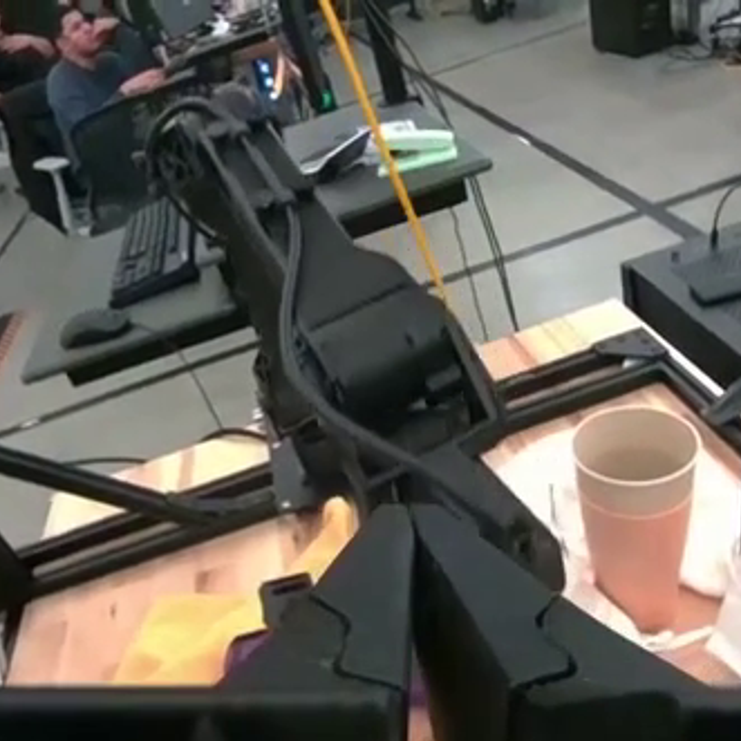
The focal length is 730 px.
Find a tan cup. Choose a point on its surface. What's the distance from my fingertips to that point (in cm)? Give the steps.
Where the fingertips would meet: at (418, 533), depth ≈ 10.9 cm
Tan cup: at (634, 444), depth ≈ 51.7 cm
Ahead = object depth - fingertip depth = 51.7 - 10.9 = 40.8 cm
Right of the fingertips ≈ 19.4 cm
Down from the fingertips ≈ 0.7 cm
Total distance = sqrt(ahead^2 + right^2 + down^2) = sqrt(40.8^2 + 19.4^2 + 0.7^2) = 45.2 cm
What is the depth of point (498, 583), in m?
0.079
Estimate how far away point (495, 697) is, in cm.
6.6
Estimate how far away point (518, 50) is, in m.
5.500
